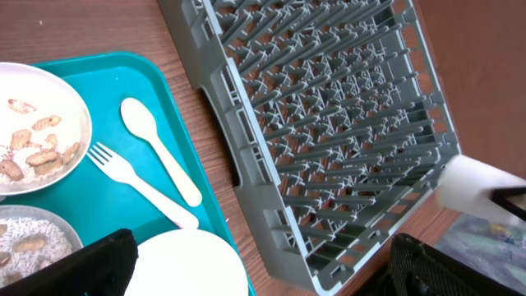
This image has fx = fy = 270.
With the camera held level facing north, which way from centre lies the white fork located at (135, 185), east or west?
West

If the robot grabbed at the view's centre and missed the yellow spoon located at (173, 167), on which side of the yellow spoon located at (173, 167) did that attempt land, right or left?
Right

